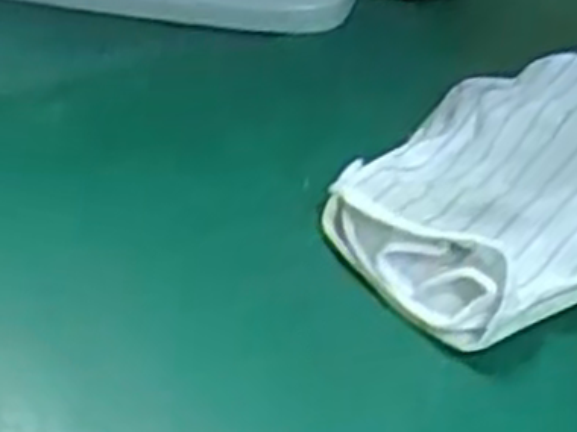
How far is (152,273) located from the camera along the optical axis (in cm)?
41.6

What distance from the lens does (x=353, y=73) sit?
479 millimetres

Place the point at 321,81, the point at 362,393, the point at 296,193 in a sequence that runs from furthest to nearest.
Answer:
the point at 321,81 → the point at 296,193 → the point at 362,393

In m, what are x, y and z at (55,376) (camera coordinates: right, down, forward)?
(-0.080, 0.055, 0.404)

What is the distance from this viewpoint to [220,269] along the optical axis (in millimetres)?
413

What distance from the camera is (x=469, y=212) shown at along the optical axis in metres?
0.402

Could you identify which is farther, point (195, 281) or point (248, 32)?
point (248, 32)

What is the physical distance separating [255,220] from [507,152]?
0.290 ft

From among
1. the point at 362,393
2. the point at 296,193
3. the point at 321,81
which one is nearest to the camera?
the point at 362,393

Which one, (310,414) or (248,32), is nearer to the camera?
(310,414)

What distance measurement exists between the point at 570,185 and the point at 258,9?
0.525 feet

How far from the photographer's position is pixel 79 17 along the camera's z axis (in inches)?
19.94

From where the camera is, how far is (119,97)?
466mm

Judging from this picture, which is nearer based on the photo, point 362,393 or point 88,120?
point 362,393

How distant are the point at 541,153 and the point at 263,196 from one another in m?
0.095

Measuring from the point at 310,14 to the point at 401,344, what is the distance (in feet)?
0.582

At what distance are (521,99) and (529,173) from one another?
0.133ft

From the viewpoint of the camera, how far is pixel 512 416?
364mm

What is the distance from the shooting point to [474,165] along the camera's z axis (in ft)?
1.360

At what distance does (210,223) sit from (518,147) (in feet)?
0.355

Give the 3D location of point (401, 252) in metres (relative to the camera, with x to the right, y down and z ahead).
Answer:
(0.037, 0.012, 0.394)

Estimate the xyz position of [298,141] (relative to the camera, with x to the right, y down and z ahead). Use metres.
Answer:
(0.003, -0.027, 0.446)

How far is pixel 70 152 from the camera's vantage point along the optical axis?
43.8 cm
